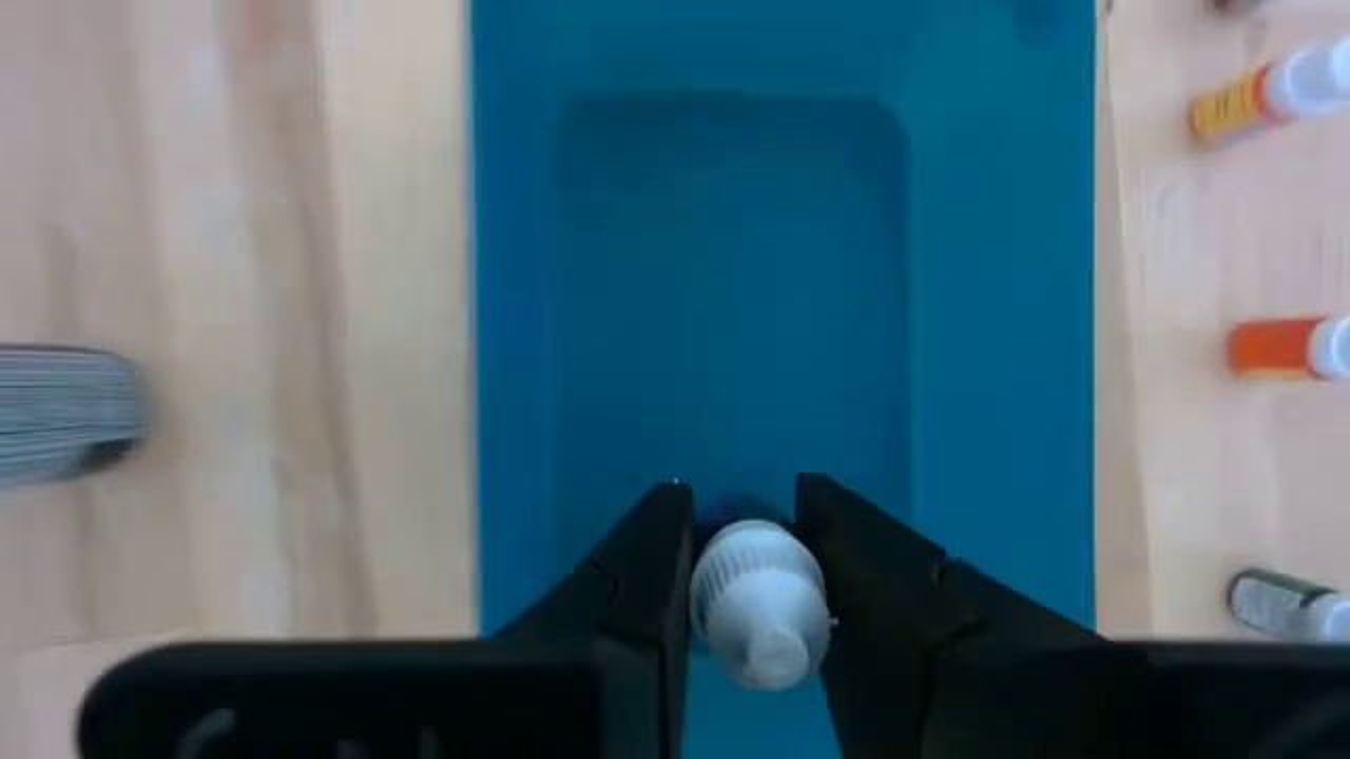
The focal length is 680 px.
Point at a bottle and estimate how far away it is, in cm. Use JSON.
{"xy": [1296, 87], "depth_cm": 18.2}
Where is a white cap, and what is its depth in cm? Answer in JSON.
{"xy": [756, 597], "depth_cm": 8.0}
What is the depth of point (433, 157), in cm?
18.7
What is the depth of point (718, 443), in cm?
19.5
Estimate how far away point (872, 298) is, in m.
0.20
